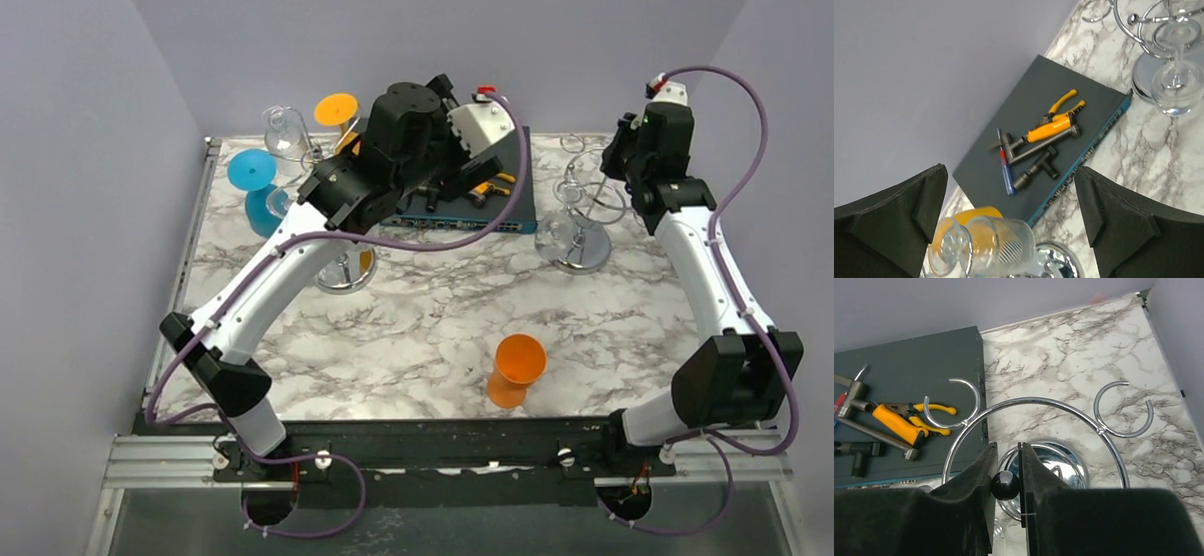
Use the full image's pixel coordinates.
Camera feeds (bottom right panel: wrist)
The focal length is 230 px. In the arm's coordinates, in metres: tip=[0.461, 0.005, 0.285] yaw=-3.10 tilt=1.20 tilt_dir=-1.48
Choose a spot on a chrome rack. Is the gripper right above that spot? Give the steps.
Chrome rack: pixel (1065, 472)
Going straight down, the gripper lands at: (1041, 477)
Error right in the image ~ 0.041 m
Error up in the image ~ 0.005 m
Image right, in the arm's axes = (cos(yaw), sin(yaw)) = (cos(-3.10), sin(-3.10)) = (-0.999, -0.042)
Image up, in the arm's axes = (-sin(yaw), cos(yaw)) = (0.042, -0.999)
Move = error right * image right + error up * image up = 0.041 * (-0.999, -0.042) + 0.005 * (0.042, -0.999) = (-0.041, -0.007) m
New position = tip + move = (0.461, 0.005) + (-0.041, -0.007) = (0.420, -0.002) m
Distance to move = sqrt((-0.041)**2 + (-0.007)**2) = 0.042 m
Lined up (within 0.02 m)? 0.042 >= 0.02, so no
